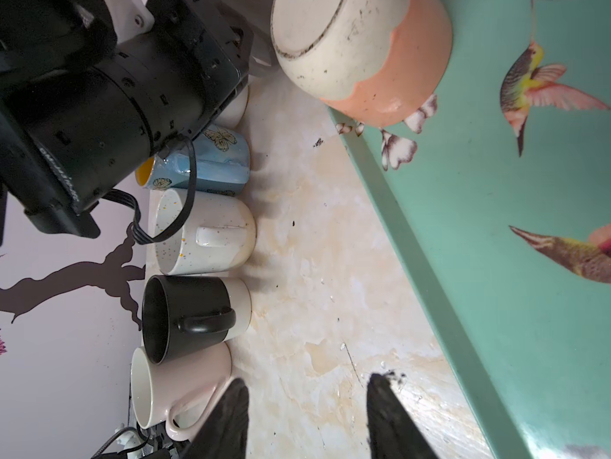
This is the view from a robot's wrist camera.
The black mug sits twenty-four centimetres from the gripper's fingertips.
